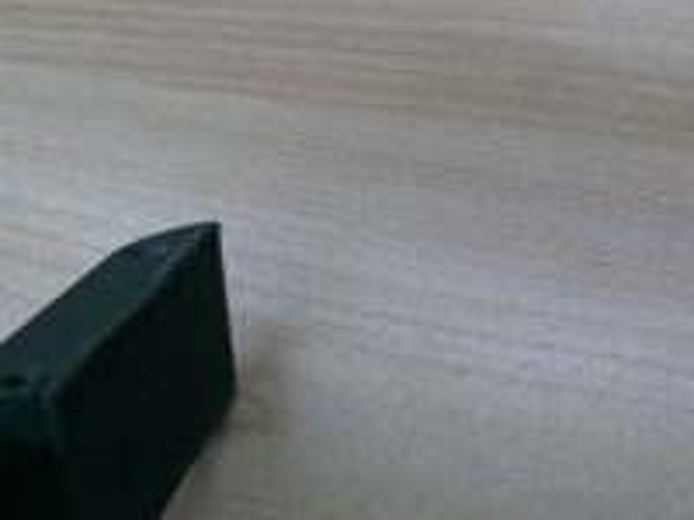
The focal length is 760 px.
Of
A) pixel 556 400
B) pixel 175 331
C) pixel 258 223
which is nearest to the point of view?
pixel 175 331

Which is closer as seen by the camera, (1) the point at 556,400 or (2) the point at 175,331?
(2) the point at 175,331

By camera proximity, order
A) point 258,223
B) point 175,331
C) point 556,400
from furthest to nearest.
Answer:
point 258,223 → point 556,400 → point 175,331

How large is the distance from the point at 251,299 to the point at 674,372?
6.5 centimetres

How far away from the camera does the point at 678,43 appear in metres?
0.12

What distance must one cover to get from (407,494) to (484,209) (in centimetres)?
4.3

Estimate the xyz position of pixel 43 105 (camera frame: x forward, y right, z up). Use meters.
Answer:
(0.141, -0.052, 0.027)

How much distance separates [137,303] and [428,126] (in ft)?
0.20

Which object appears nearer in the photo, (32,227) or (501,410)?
(501,410)

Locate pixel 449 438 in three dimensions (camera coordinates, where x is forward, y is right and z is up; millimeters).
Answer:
(106, 15, -25)

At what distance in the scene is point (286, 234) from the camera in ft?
0.41

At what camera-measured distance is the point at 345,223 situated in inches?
4.82

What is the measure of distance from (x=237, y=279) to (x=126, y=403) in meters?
0.05

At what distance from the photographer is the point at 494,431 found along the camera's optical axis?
106 millimetres

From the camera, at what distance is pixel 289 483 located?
110mm

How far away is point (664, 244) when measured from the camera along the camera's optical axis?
0.356 ft

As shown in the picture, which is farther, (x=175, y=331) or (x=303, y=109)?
(x=303, y=109)

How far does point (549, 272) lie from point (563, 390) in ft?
0.06

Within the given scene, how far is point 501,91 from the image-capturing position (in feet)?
0.40

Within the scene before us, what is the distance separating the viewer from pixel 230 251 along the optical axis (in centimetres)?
12.5

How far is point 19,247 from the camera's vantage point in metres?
0.13

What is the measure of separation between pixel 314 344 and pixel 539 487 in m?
0.04

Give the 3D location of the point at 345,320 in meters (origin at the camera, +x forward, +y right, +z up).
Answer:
(0.117, 0.000, -0.009)
